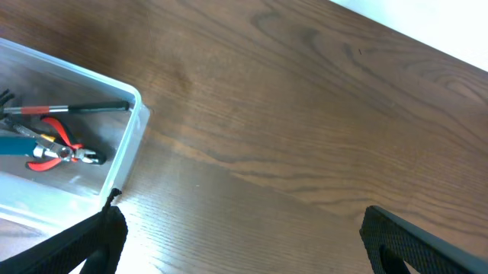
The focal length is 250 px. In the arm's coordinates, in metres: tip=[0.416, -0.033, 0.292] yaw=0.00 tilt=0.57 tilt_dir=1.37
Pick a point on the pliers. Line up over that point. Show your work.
Pliers: at (63, 149)
Where the gripper would land: (218, 181)
Offset right in the picture ≈ -0.218 m
Offset up in the picture ≈ 0.046 m
Picture right, in the arm's axes = (cos(yaw), sin(yaw)) = (cos(0.00), sin(0.00)) = (1.000, 0.000)
Picture up, in the arm's axes = (-sin(yaw), cos(yaw)) = (0.000, 1.000)
Move = offset right × picture right + offset up × picture up = -0.218 × (1.000, 0.000) + 0.046 × (0.000, 1.000) = (-0.218, 0.046) m
Target = tip + move = (0.416, -0.033) + (-0.218, 0.046) = (0.198, 0.013) m
Length of the move = √((-0.218)² + 0.046²) = 0.223 m
Lined up before the move (within 0.02 m)? 0.223 ≥ 0.02, so no
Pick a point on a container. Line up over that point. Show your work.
Container: at (51, 198)
Where the gripper would land: (218, 181)
Offset right in the picture ≈ -0.249 m
Offset up in the picture ≈ -0.025 m
Picture right, in the arm's axes = (cos(yaw), sin(yaw)) = (cos(0.00), sin(0.00)) = (1.000, 0.000)
Picture up, in the arm's axes = (-sin(yaw), cos(yaw)) = (0.000, 1.000)
Move = offset right × picture right + offset up × picture up = -0.249 × (1.000, 0.000) + (-0.025) × (0.000, 1.000) = (-0.249, -0.025) m
Target = tip + move = (0.416, -0.033) + (-0.249, -0.025) = (0.167, -0.058) m
Length of the move = √((-0.249)² + (-0.025)²) = 0.250 m
Lined up before the move (within 0.02 m)? 0.250 ≥ 0.02, so no
